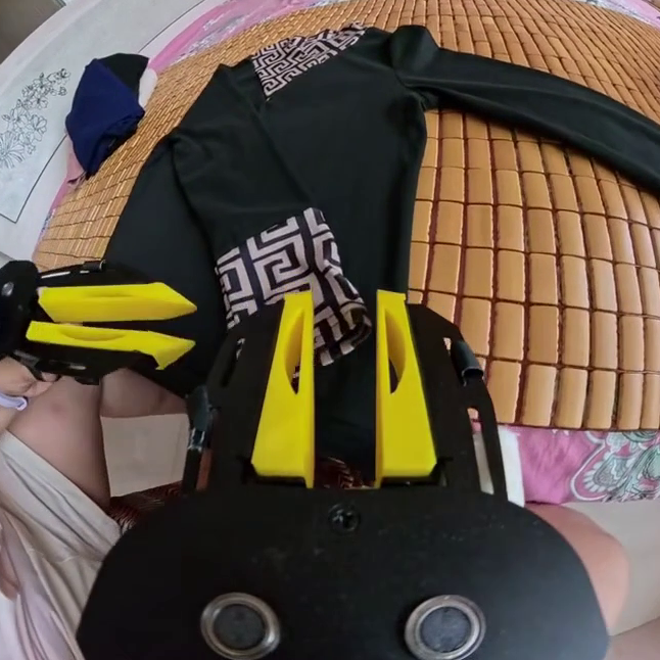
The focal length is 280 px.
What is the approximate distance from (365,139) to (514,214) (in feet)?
0.524

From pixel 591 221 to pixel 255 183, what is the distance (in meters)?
0.317

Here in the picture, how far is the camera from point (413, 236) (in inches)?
8.11

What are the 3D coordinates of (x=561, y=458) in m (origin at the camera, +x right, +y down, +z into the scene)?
(0.154, 0.093, 0.145)

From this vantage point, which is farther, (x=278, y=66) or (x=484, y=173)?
(x=278, y=66)

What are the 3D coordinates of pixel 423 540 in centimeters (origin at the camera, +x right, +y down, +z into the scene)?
(1.6, 4.0, 4.4)

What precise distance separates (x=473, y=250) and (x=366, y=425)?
146 millimetres

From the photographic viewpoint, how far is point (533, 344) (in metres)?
0.159

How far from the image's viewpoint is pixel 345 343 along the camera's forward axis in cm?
19.8

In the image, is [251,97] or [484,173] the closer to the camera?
[484,173]

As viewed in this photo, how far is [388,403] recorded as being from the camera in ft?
0.245

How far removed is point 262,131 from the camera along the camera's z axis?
29.4 cm

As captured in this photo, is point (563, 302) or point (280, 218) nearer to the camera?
point (563, 302)

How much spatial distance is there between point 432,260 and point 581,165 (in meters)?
0.175

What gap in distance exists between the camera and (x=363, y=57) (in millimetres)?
280

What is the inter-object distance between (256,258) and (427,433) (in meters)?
0.218

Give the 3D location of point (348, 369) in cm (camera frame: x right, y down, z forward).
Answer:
(1.3, 2.7, 19.5)

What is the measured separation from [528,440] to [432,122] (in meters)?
0.293

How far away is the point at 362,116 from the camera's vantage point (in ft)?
0.813

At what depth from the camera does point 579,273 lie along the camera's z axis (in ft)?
0.501

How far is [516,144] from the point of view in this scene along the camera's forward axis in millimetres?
189
